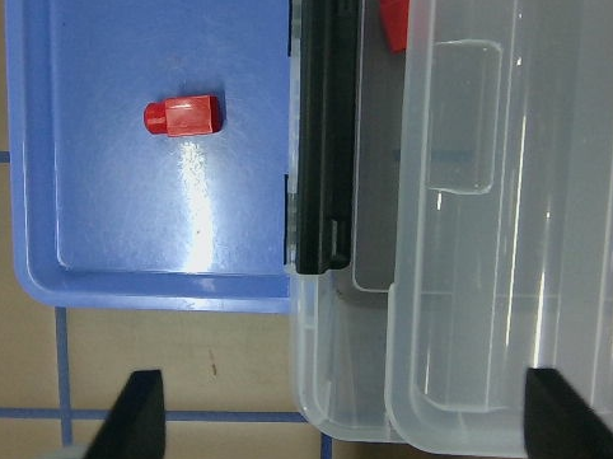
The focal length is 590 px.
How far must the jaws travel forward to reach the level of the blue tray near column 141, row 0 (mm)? Roughly 347 millimetres.
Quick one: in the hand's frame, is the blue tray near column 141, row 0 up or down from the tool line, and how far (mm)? Move the gripper 157 millimetres up.
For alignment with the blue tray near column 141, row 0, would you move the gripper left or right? From what I can see, left.
